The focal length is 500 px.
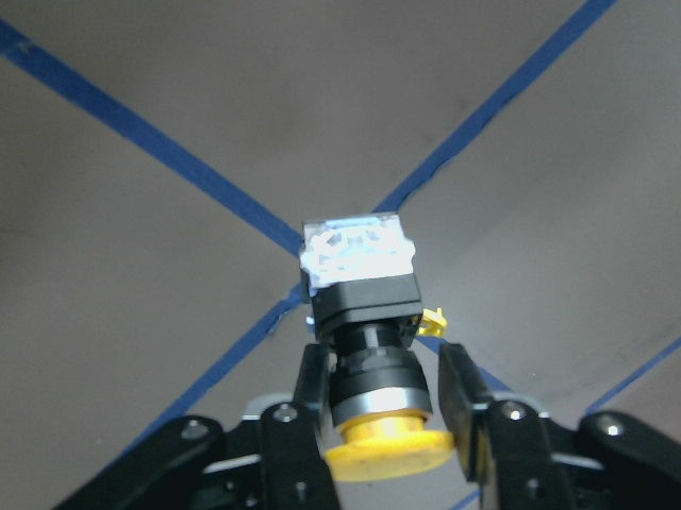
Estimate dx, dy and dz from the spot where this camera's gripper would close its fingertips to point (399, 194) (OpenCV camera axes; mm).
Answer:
(11, -65, 63)

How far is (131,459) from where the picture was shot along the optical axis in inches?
3.83

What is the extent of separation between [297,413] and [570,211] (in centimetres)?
19.3

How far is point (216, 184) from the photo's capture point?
19.9 cm

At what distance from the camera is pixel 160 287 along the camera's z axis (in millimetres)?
217

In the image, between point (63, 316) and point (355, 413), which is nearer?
point (355, 413)

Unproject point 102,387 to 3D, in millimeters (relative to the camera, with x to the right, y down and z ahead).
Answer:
(-118, 64, 238)

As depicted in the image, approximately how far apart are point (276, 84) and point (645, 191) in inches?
7.71

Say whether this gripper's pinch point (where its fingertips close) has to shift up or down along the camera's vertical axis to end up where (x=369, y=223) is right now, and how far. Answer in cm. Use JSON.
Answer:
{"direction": "up", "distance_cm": 4.8}

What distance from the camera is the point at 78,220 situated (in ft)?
0.633

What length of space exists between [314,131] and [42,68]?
0.095 meters

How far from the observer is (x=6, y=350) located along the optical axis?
0.215 m

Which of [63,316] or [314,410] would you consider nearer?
[314,410]

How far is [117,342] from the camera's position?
0.744ft

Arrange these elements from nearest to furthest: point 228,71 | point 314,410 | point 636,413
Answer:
1. point 314,410
2. point 228,71
3. point 636,413

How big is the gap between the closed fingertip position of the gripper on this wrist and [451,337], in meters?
0.127

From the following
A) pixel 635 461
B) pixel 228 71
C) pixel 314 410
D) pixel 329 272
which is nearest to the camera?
pixel 635 461

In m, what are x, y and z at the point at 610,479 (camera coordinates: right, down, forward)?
(0.051, 0.045, 0.098)

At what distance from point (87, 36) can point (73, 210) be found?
6.5 cm

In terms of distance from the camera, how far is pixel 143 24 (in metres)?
0.165

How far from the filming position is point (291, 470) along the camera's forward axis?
85 millimetres

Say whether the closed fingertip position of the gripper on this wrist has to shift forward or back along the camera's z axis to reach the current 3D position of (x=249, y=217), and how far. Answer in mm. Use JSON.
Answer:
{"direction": "forward", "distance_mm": 51}

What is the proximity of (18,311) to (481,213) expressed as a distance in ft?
0.683

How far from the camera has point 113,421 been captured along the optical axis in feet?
0.822

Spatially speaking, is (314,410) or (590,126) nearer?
(314,410)

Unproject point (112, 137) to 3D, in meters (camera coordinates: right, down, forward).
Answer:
(-0.086, -0.042, 0.181)

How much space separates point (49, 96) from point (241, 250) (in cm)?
9.0
